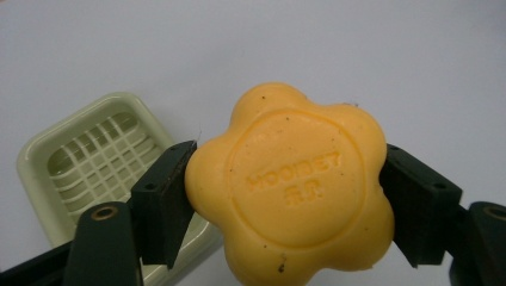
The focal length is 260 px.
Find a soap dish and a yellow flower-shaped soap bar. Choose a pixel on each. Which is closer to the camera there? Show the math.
Soap dish: at (85, 160), depth ≈ 17.6 cm
Yellow flower-shaped soap bar: at (283, 187), depth ≈ 6.7 cm
Comparison: 6.7 < 17.6
Closer: yellow flower-shaped soap bar
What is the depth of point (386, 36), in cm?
24.4
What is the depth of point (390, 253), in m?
0.166
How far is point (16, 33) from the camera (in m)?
0.240
